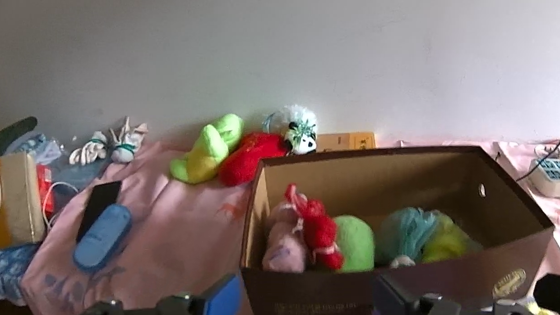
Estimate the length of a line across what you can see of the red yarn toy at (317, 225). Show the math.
Physical span: about 3.3 cm
Endpoints: (302, 232), (331, 219)
Span in pixels = sqrt((331 - 302)^2 + (232 - 219)^2) = 32 px
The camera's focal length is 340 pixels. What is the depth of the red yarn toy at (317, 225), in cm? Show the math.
Depth = focal length * physical span / span in pixels = 340 * 3.3 / 32 = 35.1 cm
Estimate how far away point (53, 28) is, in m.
0.616
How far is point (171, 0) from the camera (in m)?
0.590
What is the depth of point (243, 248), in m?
0.296
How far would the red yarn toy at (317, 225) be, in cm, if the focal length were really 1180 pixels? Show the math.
Depth = focal length * physical span / span in pixels = 1180 * 3.3 / 32 = 121.7 cm
